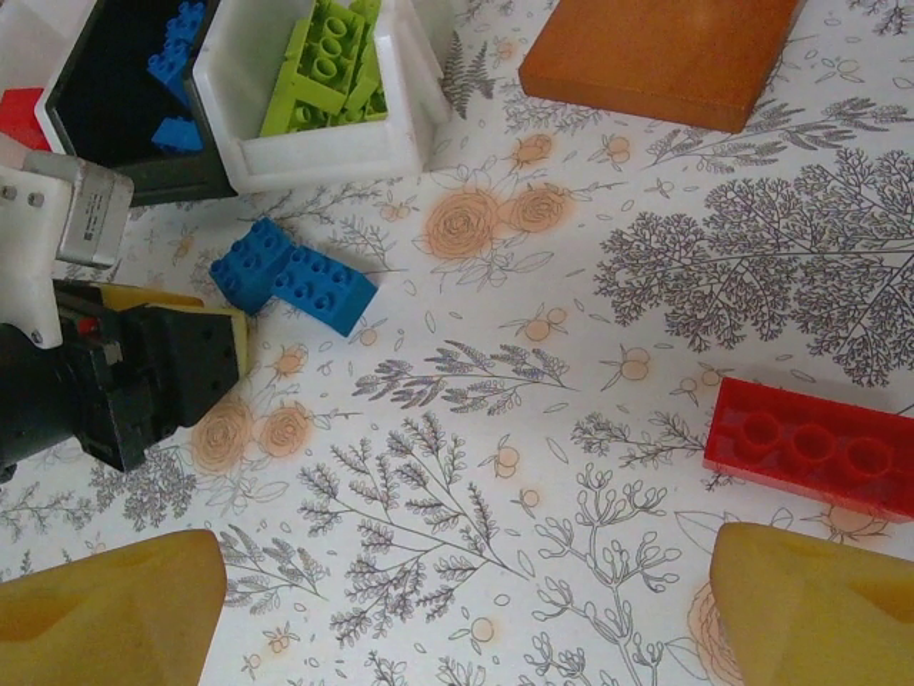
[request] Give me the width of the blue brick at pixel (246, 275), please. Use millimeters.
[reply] About 49 mm
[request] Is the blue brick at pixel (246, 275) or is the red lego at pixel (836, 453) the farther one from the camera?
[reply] The blue brick
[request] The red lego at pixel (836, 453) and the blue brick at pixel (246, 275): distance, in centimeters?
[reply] About 28 cm
